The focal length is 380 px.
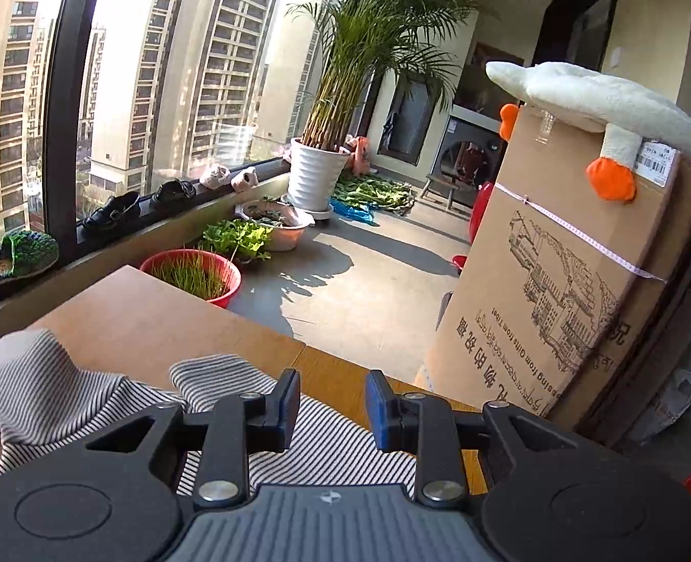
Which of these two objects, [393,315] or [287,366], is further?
[393,315]

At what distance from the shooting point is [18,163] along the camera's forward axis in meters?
0.701

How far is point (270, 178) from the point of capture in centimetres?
204.4

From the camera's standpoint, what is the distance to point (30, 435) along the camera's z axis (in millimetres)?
188

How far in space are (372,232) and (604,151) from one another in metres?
1.828

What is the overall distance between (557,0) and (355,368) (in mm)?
3779

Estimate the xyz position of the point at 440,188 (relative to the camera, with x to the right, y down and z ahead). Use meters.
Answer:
(0.934, -0.914, 3.624)

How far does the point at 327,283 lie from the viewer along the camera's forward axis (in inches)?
62.79

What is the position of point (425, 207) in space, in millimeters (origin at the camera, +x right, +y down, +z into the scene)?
(671, -616, 3136)

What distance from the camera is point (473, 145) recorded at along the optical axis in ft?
11.483

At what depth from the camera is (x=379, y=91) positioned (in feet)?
11.714

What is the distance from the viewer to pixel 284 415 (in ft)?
0.308

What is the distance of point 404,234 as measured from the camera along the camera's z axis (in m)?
2.412

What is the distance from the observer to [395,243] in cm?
221.6

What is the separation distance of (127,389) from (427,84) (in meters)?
3.868

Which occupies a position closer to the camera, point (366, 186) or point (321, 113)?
point (321, 113)

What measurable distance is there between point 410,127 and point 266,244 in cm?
267.9

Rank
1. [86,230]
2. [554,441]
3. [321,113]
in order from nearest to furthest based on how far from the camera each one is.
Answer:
[554,441] < [86,230] < [321,113]

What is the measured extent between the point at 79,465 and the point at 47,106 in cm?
107.0

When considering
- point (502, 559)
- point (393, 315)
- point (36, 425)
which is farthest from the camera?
point (393, 315)

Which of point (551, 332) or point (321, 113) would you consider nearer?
point (551, 332)

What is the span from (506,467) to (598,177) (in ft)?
1.883

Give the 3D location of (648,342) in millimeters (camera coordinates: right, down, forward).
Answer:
(888, 172, 849)
